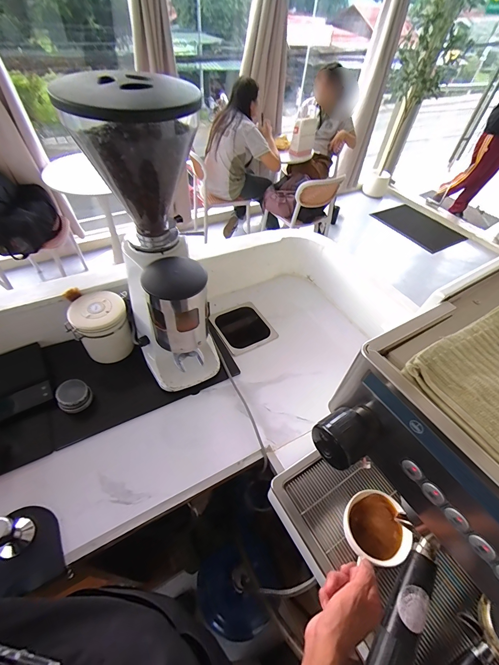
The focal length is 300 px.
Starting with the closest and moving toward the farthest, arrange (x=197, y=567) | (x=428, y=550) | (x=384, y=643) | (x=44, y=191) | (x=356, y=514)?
(x=384, y=643)
(x=428, y=550)
(x=356, y=514)
(x=197, y=567)
(x=44, y=191)

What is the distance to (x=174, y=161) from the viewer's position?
48.3 centimetres

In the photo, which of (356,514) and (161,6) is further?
(161,6)

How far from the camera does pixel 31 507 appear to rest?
569mm

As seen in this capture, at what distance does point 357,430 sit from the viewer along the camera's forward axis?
0.984 feet

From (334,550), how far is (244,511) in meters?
0.609

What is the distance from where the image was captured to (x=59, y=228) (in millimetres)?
1610

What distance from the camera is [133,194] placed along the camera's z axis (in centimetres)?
49.7

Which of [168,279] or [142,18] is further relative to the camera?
[142,18]

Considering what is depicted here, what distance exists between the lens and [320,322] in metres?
0.914

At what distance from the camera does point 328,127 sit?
2.389 metres

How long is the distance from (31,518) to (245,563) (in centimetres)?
57.6

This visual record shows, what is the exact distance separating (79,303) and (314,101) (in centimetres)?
244.2

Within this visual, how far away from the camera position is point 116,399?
2.810ft

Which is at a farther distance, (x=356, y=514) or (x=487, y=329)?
(x=356, y=514)

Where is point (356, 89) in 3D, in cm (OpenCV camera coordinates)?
(77.7, -176.9, 221.2)

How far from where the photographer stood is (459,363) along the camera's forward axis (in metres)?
0.294

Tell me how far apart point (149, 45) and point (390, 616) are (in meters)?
2.530

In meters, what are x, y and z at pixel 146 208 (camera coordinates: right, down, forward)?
(-0.182, -0.219, 0.536)

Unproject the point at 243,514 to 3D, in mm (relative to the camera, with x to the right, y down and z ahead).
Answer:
(-21, 603, 1005)

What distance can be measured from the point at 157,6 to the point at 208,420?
2.161 metres

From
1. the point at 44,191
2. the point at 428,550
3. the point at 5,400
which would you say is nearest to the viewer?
the point at 428,550

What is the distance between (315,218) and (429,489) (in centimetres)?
212.5
